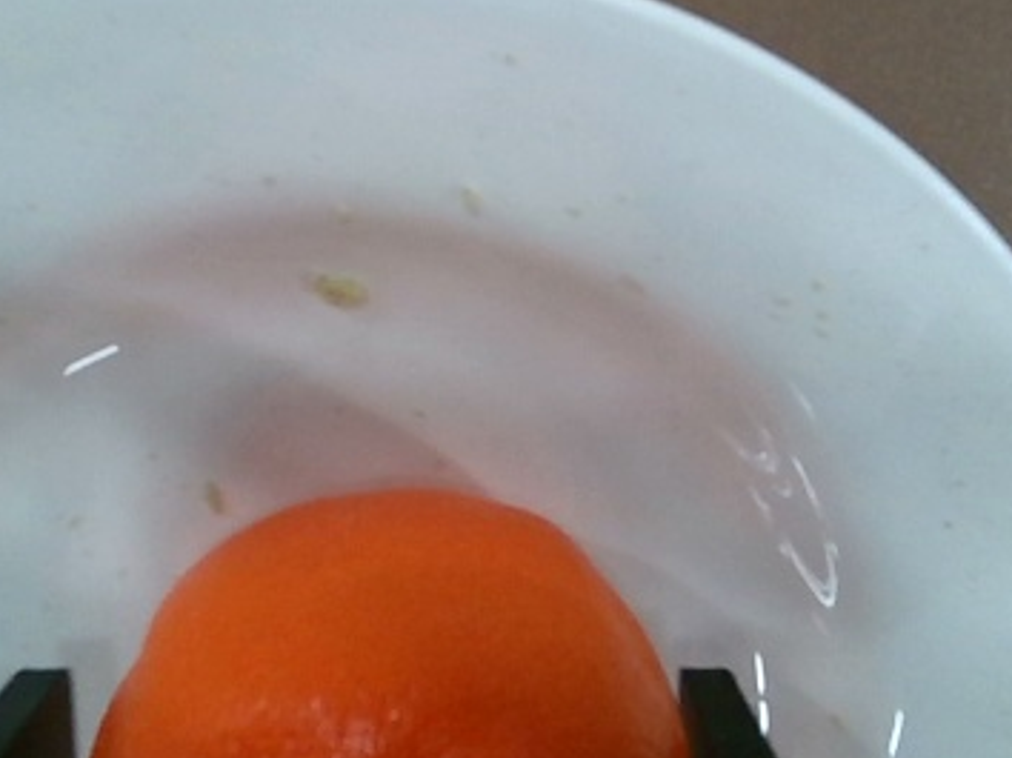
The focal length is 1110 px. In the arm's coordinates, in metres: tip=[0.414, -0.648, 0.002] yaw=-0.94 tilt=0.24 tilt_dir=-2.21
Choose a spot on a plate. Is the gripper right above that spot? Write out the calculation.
Plate: at (953, 416)
Going straight down, the gripper lands at: (376, 677)
Gap right in the picture ≈ 0.077 m
Gap up in the picture ≈ 0.048 m
Picture right, in the arm's axes = (cos(yaw), sin(yaw)) = (cos(-0.94), sin(-0.94)) = (0.590, -0.808)
Picture up, in the arm's axes = (-sin(yaw), cos(yaw)) = (0.808, 0.590)
Move = gap right · picture right + gap up · picture up = 0.077 · (0.590, -0.808) + 0.048 · (0.808, 0.590) = (0.084, -0.034) m
Target = tip + move = (0.414, -0.648) + (0.084, -0.034) = (0.498, -0.682) m
Distance to move = √(0.084² + (-0.034)²) = 0.091 m
Lined up (within 0.02 m)? 0.091 ≥ 0.02, so no
